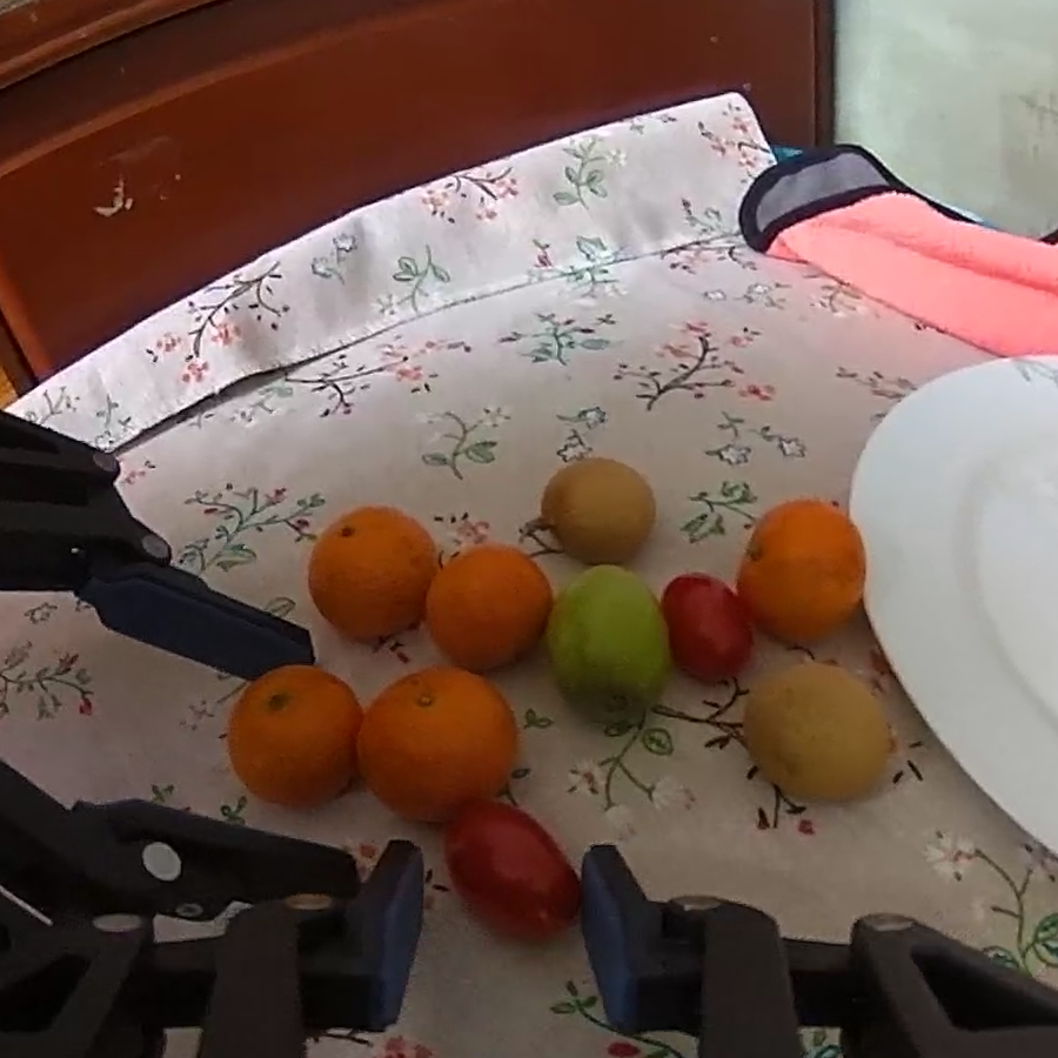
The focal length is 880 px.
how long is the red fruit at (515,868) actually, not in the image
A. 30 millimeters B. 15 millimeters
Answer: A
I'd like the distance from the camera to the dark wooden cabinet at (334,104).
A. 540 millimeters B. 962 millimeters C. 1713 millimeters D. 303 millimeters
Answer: D
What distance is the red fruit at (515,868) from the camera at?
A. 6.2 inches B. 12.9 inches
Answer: A
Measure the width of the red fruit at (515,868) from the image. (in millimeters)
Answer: 20 millimeters
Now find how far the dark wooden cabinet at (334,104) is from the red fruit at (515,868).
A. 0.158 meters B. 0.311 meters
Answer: B
